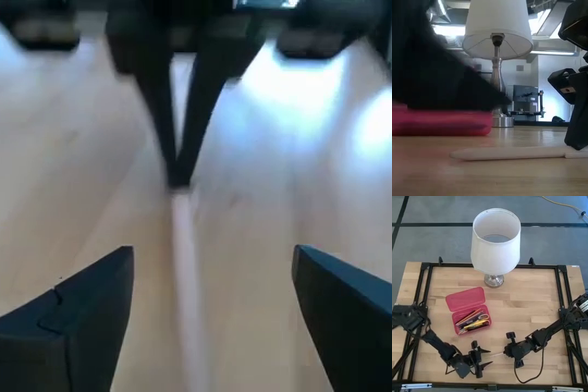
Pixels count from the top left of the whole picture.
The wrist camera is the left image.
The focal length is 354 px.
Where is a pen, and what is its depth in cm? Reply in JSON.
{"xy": [184, 284], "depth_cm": 15.7}
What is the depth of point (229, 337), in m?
0.138
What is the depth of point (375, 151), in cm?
25.1
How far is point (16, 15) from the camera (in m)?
0.162
